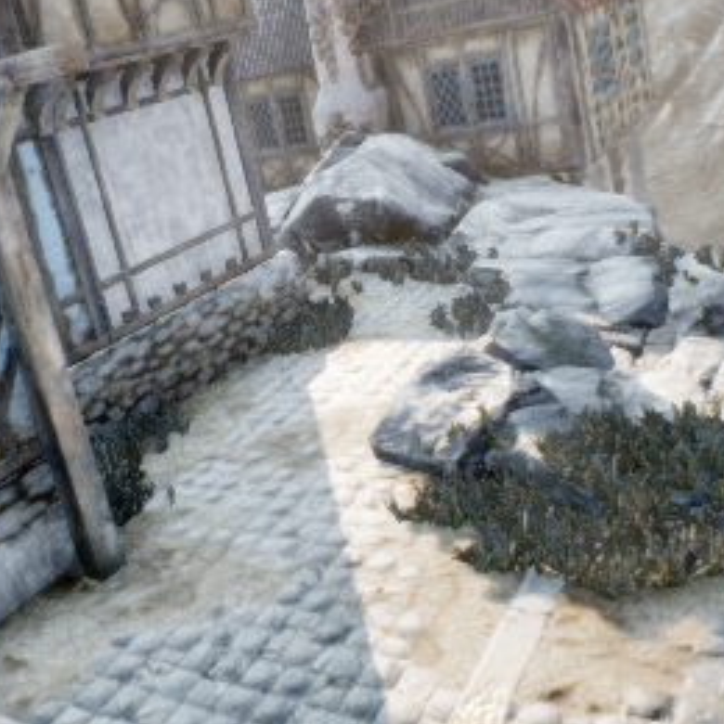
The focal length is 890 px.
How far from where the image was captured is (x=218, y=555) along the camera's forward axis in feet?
24.2

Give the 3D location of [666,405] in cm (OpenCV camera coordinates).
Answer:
(243, 29, 767)

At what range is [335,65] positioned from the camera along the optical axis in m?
18.0

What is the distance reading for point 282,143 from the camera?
20936 millimetres

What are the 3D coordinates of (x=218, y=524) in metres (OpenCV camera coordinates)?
(-1.26, 1.34, 7.80)

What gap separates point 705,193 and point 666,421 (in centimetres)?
3373

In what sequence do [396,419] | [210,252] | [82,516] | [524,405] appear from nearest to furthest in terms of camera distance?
[82,516] < [524,405] < [396,419] < [210,252]

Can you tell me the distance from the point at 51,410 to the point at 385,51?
534 inches

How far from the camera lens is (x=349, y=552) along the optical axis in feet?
23.2

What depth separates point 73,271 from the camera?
366 inches

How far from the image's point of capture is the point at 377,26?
1777 centimetres

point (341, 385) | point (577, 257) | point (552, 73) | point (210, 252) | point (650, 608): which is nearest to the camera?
point (650, 608)

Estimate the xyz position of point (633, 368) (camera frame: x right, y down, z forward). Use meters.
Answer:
(2.47, 0.00, 8.66)

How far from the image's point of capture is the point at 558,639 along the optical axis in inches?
230

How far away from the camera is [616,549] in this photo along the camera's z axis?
20.6 ft

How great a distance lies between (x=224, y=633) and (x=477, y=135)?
539 inches

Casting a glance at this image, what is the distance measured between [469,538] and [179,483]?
3.04 meters

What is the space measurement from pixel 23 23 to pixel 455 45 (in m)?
11.3

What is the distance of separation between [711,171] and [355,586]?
36.5 m

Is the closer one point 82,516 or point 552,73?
point 82,516

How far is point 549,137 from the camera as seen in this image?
57.1 feet

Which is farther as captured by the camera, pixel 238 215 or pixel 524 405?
pixel 238 215
